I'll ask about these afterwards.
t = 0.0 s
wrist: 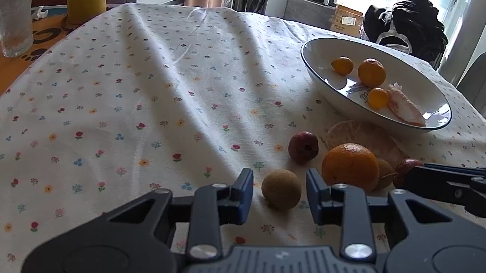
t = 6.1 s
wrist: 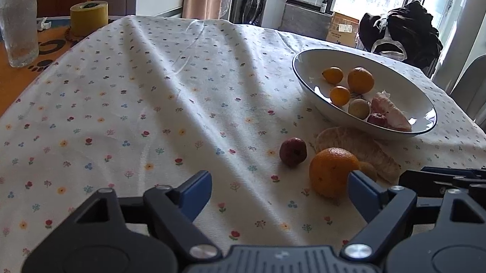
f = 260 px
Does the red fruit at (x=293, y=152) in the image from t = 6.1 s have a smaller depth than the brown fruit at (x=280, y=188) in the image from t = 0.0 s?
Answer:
no
